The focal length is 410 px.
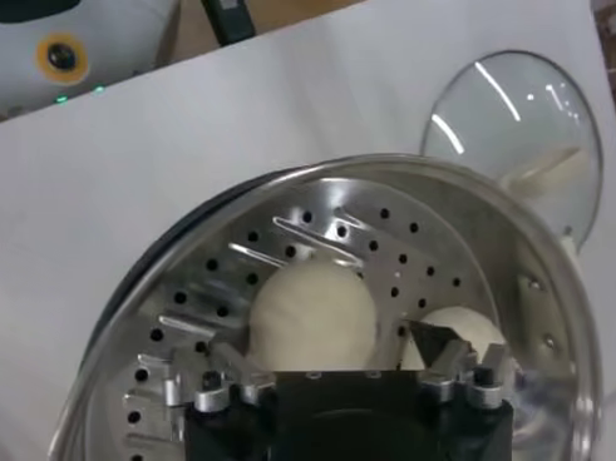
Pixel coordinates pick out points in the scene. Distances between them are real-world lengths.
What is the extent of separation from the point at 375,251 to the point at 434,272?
0.166 feet

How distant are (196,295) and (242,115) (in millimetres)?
207

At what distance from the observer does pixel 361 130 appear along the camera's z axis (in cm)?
42.3

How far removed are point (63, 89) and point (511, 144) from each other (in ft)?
2.549

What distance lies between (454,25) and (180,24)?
0.830 m

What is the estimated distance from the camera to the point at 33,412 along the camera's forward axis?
333mm

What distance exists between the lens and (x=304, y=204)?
0.248 m

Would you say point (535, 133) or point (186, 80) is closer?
point (186, 80)

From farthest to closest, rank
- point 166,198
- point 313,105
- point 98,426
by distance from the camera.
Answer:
point 313,105
point 166,198
point 98,426

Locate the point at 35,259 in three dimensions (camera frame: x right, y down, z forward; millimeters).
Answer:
(-217, 24, 329)

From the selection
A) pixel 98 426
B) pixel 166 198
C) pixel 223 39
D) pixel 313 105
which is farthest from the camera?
pixel 223 39

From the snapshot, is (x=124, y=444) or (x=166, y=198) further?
(x=166, y=198)

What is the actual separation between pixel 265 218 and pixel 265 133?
0.172 meters

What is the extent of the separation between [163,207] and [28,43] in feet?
2.075

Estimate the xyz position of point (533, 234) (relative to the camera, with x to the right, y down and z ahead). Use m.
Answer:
(0.127, 0.003, 0.229)

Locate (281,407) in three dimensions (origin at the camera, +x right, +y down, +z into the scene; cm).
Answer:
(-0.9, 6.3, 14.5)

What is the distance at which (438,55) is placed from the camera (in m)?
0.451

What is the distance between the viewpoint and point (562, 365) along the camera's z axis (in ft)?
0.856

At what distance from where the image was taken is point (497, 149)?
1.588 ft

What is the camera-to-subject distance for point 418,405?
146mm

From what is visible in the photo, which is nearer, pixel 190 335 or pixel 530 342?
pixel 190 335

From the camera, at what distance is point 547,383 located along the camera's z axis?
27.3cm

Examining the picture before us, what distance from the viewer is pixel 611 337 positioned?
572 mm
